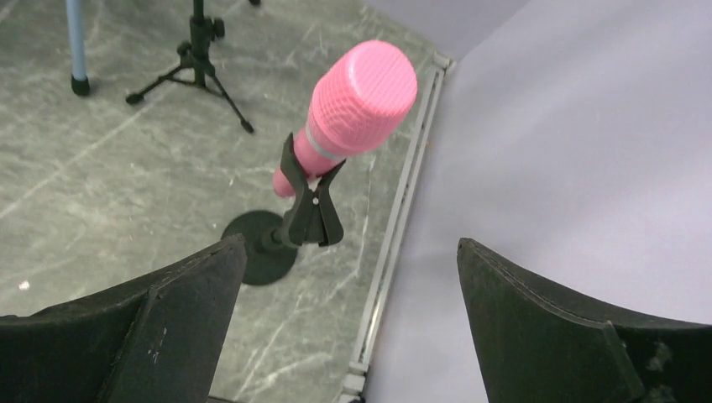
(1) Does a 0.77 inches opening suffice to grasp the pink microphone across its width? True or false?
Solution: false
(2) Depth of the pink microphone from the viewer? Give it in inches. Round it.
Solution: 6 inches
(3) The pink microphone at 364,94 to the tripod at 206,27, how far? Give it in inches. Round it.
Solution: 14 inches
